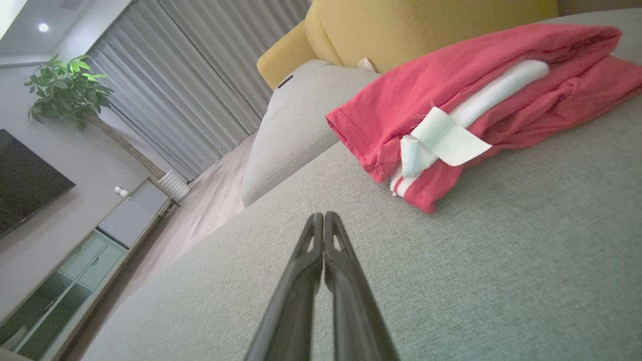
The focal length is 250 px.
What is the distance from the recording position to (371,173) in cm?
24.1

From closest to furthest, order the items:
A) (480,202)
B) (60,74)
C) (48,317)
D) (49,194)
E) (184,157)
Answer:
(480,202)
(48,317)
(49,194)
(60,74)
(184,157)

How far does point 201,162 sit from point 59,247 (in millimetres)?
2166

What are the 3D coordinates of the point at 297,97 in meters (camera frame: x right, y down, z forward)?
(-0.099, -0.430, 1.028)

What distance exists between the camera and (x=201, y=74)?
10.797 ft

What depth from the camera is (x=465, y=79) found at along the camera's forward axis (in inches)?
7.19

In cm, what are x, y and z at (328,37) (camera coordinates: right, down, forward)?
(4.4, -98.7, 147.7)

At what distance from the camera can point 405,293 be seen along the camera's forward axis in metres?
0.17

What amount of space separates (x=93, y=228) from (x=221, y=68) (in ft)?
8.01

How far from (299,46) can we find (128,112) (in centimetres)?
271.4

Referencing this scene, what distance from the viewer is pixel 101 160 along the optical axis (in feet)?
9.24

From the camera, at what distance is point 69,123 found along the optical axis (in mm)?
2705

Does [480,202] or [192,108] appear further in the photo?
[192,108]

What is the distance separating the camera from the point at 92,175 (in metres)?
2.62

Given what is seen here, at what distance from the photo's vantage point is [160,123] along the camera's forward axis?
11.673 ft

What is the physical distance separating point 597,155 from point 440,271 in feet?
0.41

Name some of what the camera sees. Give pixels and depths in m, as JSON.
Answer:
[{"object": "garment", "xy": [481, 85], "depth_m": 0.177}, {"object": "plant", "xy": [70, 90], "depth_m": 2.451}]

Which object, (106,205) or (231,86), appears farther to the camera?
(231,86)
